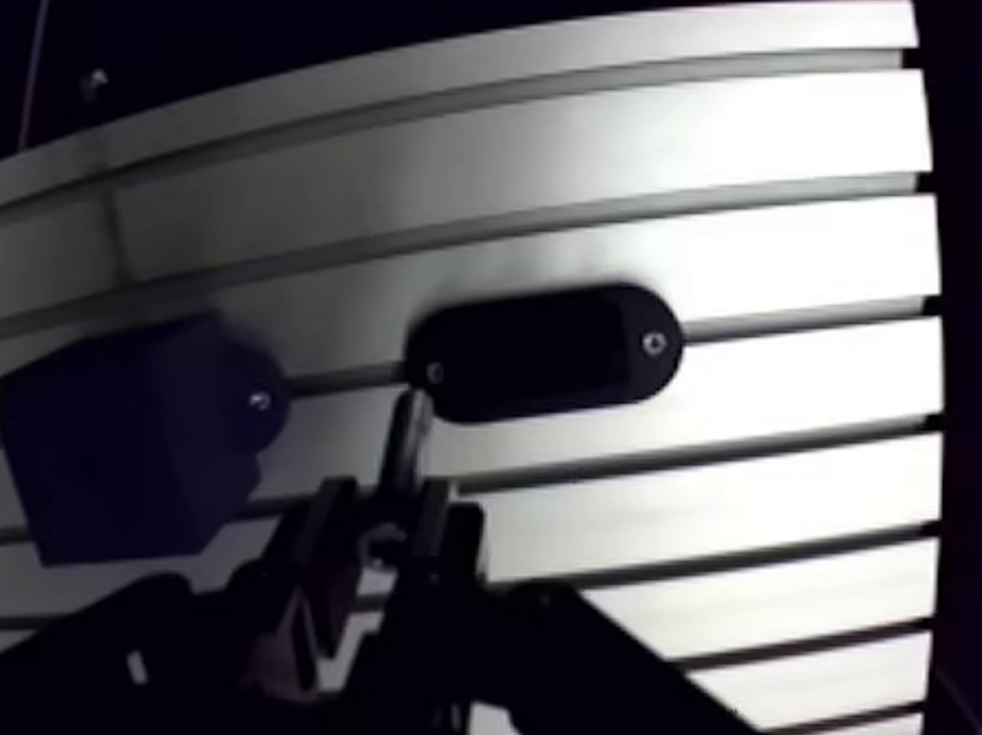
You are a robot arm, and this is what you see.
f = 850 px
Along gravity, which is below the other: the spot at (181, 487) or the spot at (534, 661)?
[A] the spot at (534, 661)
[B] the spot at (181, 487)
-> [B] the spot at (181, 487)
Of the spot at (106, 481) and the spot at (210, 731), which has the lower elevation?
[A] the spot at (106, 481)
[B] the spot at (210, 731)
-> [A] the spot at (106, 481)
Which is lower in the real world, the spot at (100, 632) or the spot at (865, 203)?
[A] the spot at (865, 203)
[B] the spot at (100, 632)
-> [A] the spot at (865, 203)
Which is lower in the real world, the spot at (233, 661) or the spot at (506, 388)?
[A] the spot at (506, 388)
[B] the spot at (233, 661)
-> [A] the spot at (506, 388)
